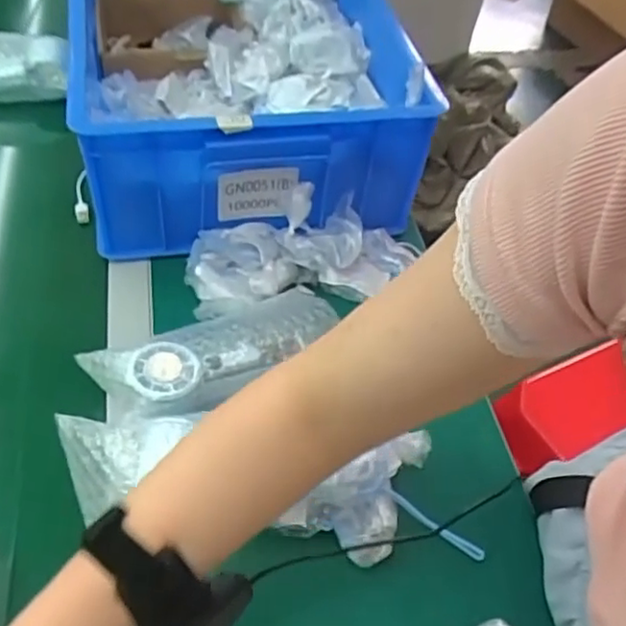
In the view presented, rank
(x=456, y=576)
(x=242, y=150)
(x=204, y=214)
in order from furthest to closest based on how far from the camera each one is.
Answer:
(x=204, y=214) > (x=242, y=150) > (x=456, y=576)

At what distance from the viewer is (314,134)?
1.964ft

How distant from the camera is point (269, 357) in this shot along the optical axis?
0.560 m

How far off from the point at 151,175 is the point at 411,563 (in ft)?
1.305

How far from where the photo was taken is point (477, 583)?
21.32 inches

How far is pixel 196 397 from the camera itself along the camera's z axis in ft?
1.713

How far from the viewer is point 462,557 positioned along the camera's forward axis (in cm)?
53.7

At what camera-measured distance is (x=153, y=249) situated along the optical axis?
26.34 inches

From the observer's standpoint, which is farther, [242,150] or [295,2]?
[295,2]

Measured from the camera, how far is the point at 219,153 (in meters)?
0.590

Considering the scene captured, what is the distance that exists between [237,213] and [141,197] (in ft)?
0.325

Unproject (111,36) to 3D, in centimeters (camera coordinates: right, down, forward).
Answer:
(-26.9, -37.0, 88.2)

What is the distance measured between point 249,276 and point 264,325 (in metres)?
0.086

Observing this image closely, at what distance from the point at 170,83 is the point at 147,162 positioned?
0.225 m

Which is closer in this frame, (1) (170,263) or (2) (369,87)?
(1) (170,263)

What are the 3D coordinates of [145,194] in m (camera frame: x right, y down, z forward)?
(-0.156, -0.111, 0.615)

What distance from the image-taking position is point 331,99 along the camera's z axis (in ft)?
2.301

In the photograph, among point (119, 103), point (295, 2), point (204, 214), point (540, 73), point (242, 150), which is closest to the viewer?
point (242, 150)

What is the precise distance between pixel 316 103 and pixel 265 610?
1.622 ft

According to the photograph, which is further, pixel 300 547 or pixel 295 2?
pixel 295 2

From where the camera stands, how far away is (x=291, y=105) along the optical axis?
705 mm

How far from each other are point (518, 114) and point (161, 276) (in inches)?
75.79

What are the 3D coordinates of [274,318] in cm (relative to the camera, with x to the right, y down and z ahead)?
(-3.4, 0.5, 58.0)
